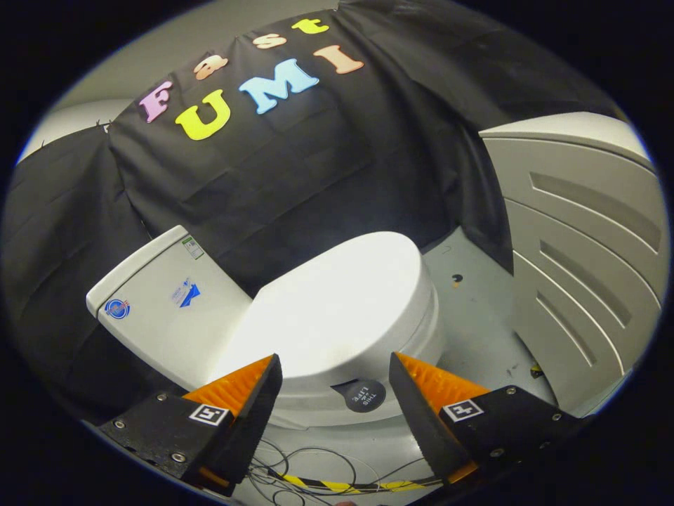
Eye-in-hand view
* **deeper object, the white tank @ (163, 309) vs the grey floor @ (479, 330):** The grey floor
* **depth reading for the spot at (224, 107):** 0.865 metres
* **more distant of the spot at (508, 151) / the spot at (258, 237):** The spot at (258, 237)
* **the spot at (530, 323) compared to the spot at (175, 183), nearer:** The spot at (530, 323)
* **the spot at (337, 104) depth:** 0.867 metres
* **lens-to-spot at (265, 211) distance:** 1.036 metres
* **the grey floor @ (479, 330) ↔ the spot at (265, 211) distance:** 1.035 metres
